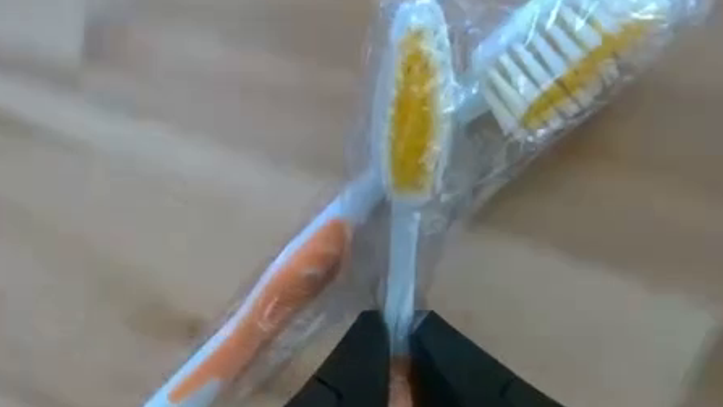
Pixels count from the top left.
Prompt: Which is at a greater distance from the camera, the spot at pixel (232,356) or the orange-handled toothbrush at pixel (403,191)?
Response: The spot at pixel (232,356)

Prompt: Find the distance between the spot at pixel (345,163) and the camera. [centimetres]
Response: Roughly 10.9 cm

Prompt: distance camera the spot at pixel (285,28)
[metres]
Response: Roughly 0.108 m

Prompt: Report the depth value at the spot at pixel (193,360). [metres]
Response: Roughly 0.124 m

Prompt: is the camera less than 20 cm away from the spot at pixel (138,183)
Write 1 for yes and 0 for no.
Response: 1

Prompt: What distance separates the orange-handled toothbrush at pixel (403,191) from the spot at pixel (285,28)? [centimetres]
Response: Roughly 4.3 cm

